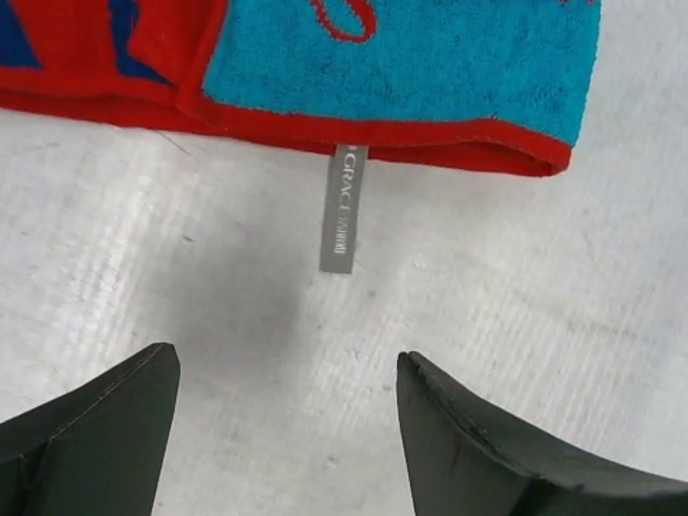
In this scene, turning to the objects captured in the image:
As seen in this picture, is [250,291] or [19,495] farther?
[250,291]

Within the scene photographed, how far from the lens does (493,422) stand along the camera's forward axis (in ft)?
0.316

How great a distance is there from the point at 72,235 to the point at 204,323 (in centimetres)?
5.8

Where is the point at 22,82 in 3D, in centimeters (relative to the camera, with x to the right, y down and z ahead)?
(-11.2, -6.1, 19.1)

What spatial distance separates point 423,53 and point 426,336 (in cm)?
10.7

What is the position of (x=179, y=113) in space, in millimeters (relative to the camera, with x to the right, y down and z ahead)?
(-59, -51, 201)

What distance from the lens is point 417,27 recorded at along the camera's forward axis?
0.204 meters

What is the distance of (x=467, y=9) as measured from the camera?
0.672 ft

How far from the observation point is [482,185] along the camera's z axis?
233 millimetres

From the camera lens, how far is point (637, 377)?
25.4 centimetres

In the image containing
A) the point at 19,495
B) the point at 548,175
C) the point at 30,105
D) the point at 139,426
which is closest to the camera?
the point at 19,495

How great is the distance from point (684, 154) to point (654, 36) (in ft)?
0.165

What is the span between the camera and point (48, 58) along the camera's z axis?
19.2cm

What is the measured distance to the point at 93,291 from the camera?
204 millimetres

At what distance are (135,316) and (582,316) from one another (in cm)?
18.5

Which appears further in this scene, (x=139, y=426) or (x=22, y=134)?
(x=22, y=134)

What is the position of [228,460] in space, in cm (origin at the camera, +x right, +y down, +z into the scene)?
(-4.6, 8.1, 21.8)

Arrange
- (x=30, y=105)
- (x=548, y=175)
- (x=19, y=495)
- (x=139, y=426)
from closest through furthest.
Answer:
(x=19, y=495), (x=139, y=426), (x=30, y=105), (x=548, y=175)

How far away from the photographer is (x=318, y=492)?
8.92 inches

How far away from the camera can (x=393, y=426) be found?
0.760 feet

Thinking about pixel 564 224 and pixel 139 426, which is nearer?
pixel 139 426

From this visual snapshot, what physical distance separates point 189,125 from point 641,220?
19.0cm

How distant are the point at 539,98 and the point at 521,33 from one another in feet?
0.076
